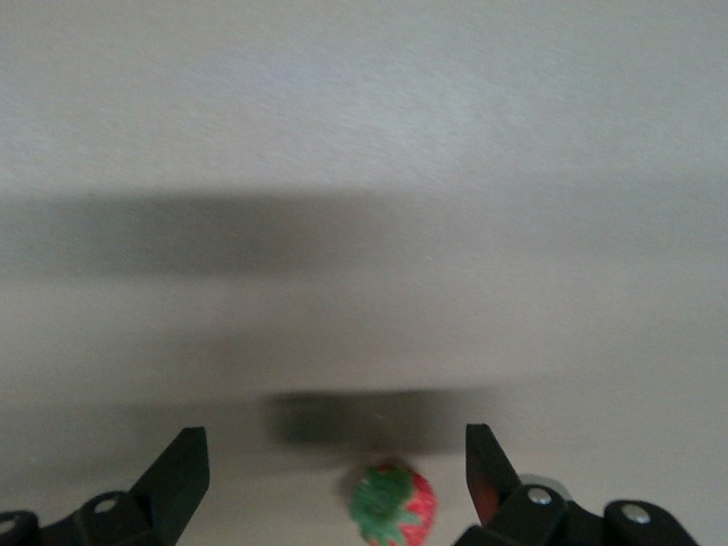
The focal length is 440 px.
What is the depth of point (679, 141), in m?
0.159
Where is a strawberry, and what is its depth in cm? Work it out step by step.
Pixel: (393, 503)
Endpoints: (350, 504), (436, 504)
Apparent span = 436 - 350 = 86 px
Actual span ~ 3.2 cm
Depth = focal length * actual span / apparent span = 440 * 3.2 / 86 = 16.4 cm
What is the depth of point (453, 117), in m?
0.151
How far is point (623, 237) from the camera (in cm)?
16.6
